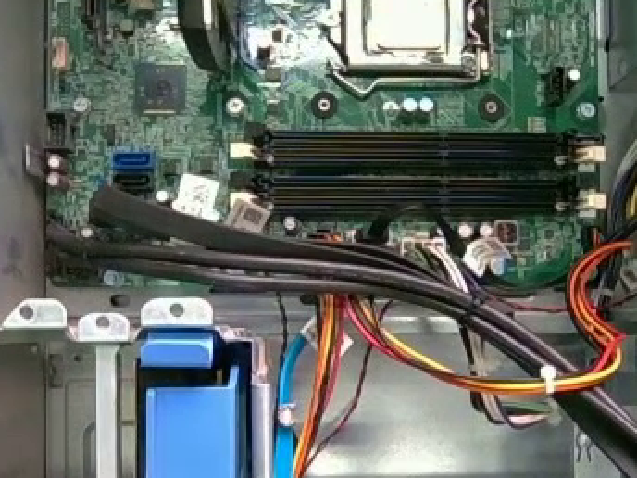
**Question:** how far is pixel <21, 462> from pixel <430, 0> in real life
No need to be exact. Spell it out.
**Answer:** Two hundred sixty millimetres

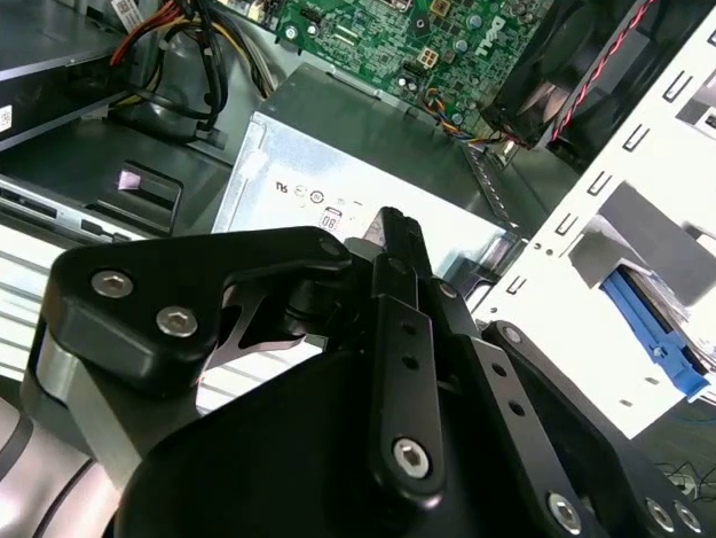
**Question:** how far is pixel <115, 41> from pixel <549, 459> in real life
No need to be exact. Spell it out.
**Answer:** Three hundred forty-six millimetres

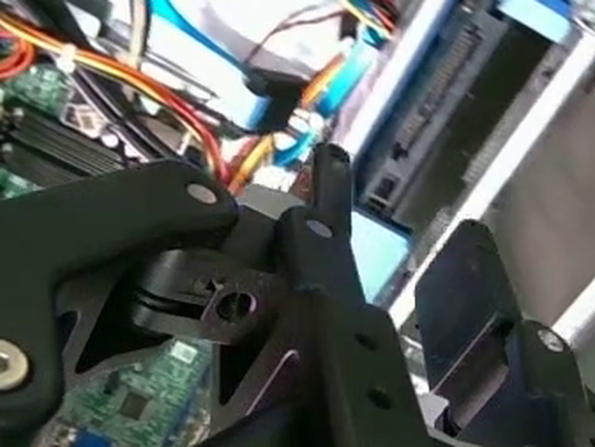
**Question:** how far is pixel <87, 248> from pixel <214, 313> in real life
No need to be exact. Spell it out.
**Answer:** Twenty-six millimetres

